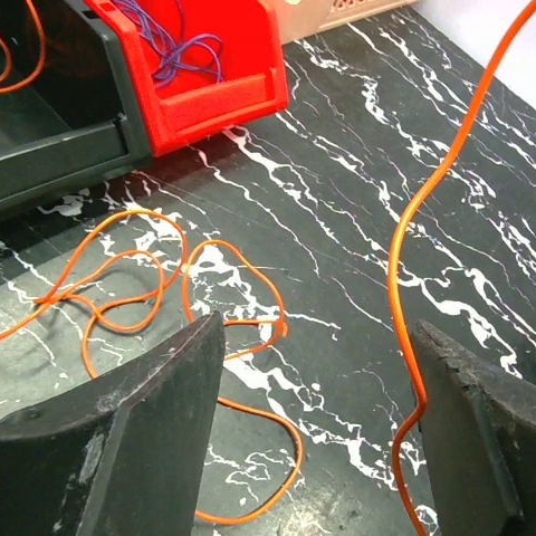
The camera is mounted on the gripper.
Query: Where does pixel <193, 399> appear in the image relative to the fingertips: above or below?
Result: Pixel <193, 399> appears below the fingertips in the image.
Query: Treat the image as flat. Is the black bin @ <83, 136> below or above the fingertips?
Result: The black bin @ <83, 136> appears above the fingertips in the image.
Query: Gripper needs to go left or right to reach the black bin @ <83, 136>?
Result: That's left.
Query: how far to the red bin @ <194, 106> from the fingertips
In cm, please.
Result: Roughly 19.4 cm.
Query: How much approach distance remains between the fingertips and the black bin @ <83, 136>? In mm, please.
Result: 125 mm more.
